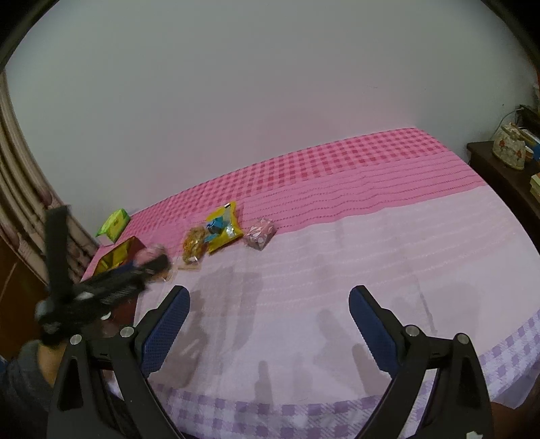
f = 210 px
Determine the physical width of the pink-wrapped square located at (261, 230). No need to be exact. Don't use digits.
four centimetres
